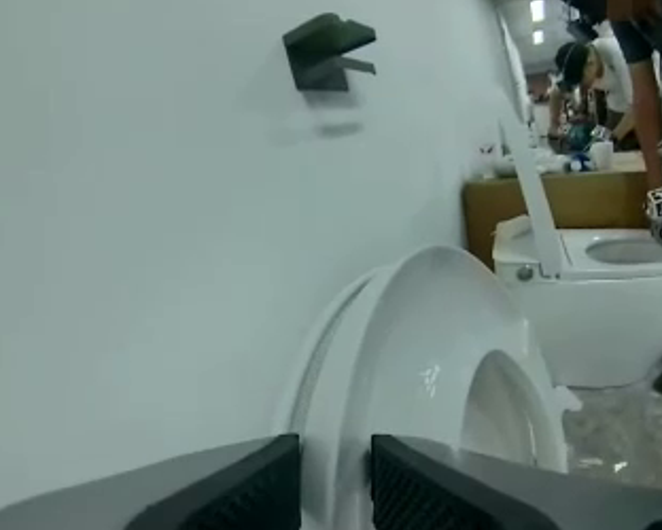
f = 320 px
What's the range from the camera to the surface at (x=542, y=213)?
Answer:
30.2 inches
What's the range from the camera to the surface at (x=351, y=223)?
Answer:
24.6 inches
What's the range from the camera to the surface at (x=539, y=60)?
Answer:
178.0 inches
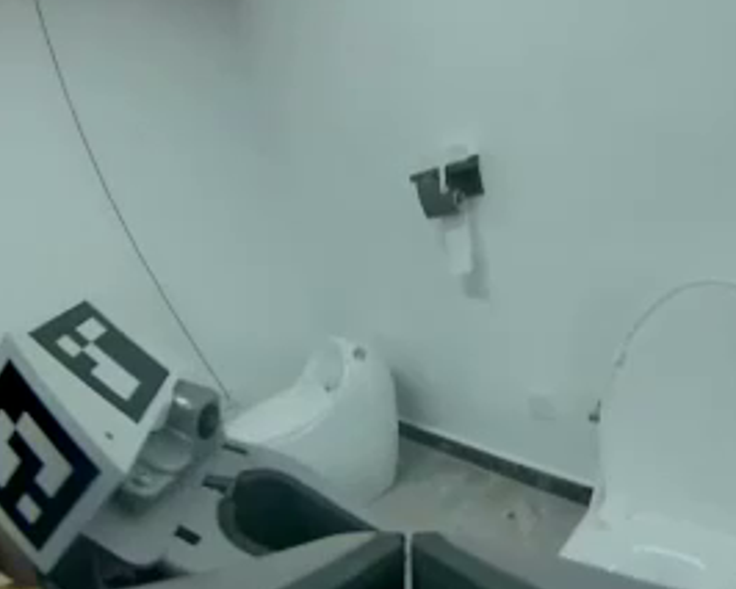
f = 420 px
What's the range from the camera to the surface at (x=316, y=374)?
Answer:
60.3 inches
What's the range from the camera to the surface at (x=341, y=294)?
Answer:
68.8 inches
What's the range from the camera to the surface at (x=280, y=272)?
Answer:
73.1 inches
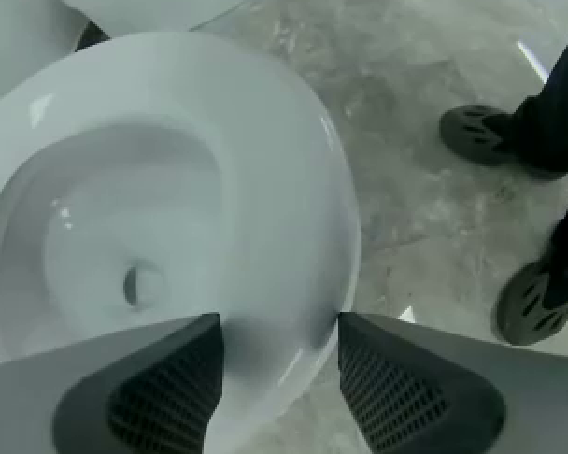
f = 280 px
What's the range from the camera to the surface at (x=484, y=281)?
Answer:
18.2 inches
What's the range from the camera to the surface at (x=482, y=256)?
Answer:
18.5 inches
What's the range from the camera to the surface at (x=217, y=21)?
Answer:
30.0 inches
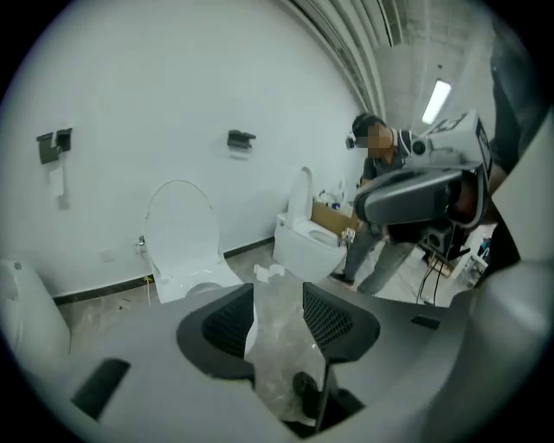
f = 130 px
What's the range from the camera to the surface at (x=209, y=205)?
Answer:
24.0 inches
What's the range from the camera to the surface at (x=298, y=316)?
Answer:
33.4 inches
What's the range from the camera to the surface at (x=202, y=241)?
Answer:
24.1 inches
